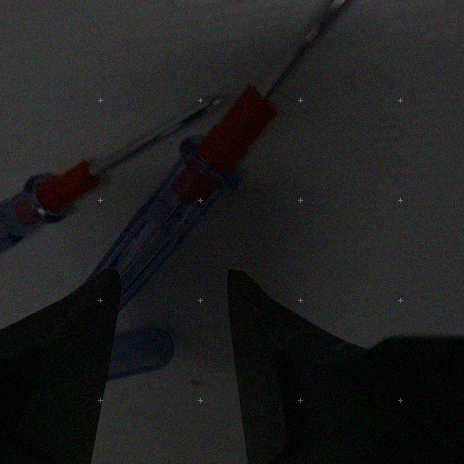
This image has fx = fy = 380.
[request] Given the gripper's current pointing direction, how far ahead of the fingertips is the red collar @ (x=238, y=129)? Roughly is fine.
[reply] 2 centimeters.
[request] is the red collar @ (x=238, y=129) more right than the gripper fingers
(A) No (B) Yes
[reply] B
